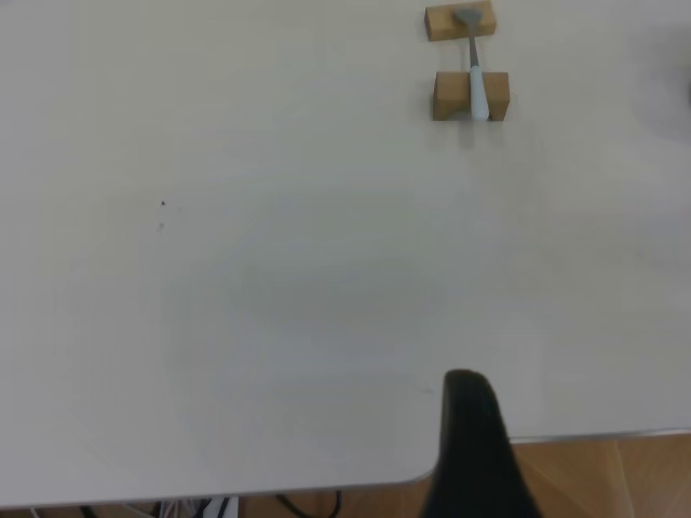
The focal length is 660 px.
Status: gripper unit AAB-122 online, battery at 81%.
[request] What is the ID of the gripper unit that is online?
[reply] AAB-122
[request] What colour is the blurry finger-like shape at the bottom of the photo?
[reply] Black
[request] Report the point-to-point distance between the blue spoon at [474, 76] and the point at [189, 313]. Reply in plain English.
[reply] Estimated: 0.303 metres.
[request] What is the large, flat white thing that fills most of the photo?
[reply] A tabletop
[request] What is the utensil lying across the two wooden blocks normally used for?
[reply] Handling or stirring food
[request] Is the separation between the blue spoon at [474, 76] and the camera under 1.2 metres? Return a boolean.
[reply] true
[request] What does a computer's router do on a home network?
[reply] It passes data between the devices at home and the internet.
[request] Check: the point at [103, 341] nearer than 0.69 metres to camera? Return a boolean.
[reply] true
